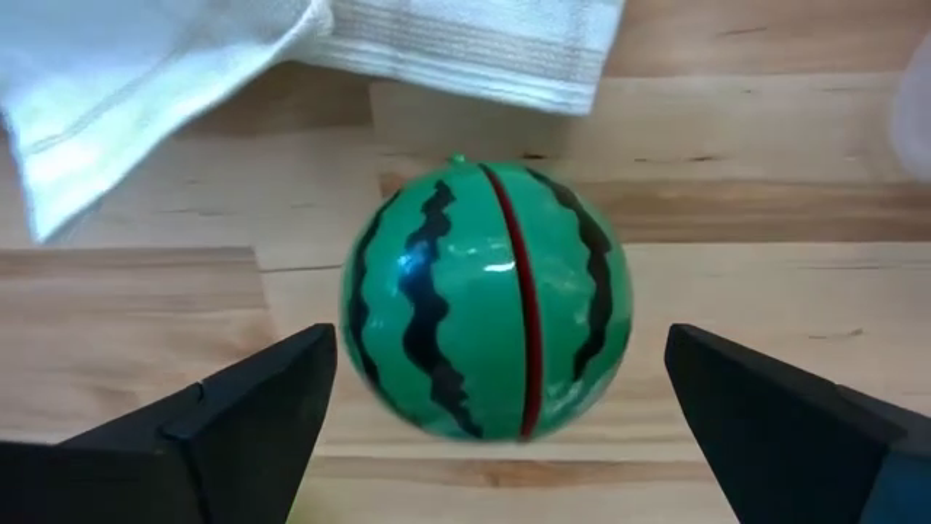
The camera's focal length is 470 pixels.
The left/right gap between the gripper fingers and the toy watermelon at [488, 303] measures 0.007 m left.
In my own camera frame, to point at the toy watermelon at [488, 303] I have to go up.
